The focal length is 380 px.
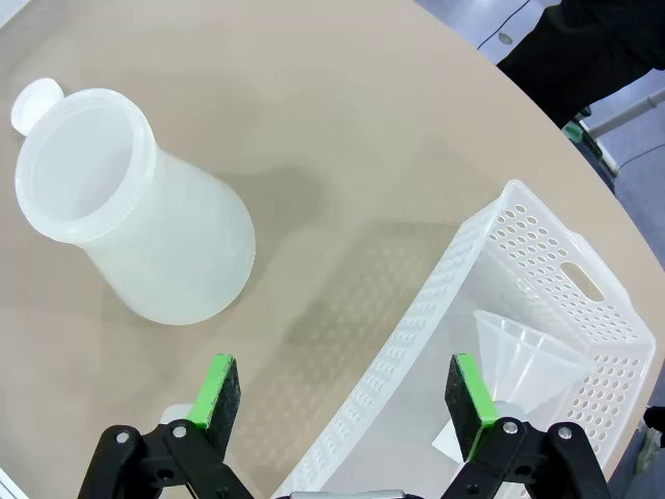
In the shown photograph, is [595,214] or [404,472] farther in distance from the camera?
[595,214]

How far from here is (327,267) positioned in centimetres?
27.1

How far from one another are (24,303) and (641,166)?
226.0cm

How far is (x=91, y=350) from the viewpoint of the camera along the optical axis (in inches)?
9.07

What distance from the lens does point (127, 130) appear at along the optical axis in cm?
9.3

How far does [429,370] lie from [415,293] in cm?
6.1

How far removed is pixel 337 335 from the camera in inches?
10.47

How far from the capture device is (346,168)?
0.28 metres

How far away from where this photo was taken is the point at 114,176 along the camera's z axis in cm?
9.4

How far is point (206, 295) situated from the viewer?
0.22 meters

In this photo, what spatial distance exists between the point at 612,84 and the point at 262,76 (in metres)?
0.79

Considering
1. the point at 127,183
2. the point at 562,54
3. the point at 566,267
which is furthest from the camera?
the point at 562,54

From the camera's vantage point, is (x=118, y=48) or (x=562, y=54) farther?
(x=562, y=54)

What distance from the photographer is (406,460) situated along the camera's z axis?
0.861ft

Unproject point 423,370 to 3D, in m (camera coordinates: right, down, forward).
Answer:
(0.068, 0.089, 0.274)

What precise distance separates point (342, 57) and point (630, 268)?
38.0 cm

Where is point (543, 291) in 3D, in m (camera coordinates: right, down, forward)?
(0.185, 0.032, 0.298)

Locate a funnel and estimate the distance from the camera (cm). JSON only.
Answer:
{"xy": [525, 352], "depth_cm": 29.4}
